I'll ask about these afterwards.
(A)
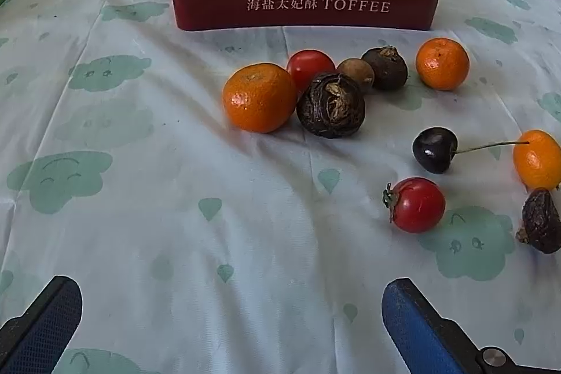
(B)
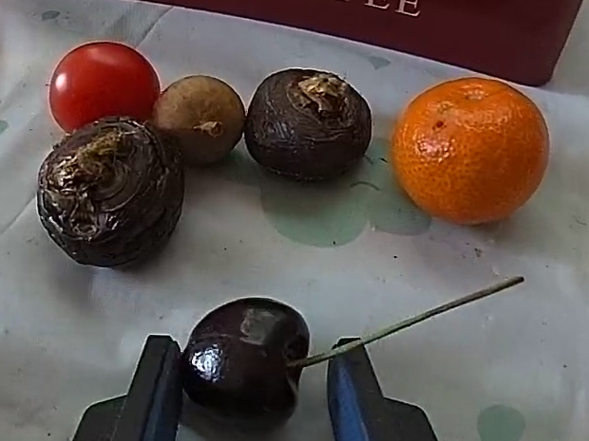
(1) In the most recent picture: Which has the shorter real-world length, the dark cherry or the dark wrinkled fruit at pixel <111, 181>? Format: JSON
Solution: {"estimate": "dark cherry"}
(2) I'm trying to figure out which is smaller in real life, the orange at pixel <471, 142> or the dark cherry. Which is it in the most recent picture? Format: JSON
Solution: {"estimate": "dark cherry"}
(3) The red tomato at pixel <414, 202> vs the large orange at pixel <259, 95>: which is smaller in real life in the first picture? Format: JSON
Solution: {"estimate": "red tomato"}
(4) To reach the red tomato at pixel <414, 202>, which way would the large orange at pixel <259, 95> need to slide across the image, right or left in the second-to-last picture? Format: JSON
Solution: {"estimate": "right"}
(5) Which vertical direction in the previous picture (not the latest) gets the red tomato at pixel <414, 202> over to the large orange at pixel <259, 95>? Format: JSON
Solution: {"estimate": "up"}
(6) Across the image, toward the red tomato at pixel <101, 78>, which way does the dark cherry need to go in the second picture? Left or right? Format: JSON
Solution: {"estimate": "left"}
